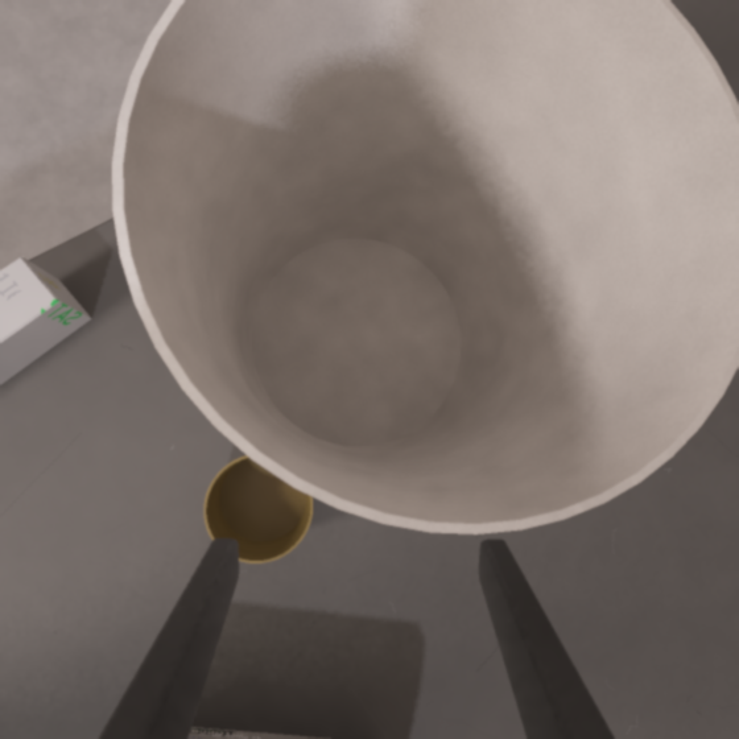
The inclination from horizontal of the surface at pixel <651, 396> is 88°.
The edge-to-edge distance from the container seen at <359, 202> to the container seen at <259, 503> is 11 mm.
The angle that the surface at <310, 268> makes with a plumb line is 90°.
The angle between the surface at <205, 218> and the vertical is 3°.
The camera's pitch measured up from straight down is 11°.
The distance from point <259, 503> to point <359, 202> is 156 mm.
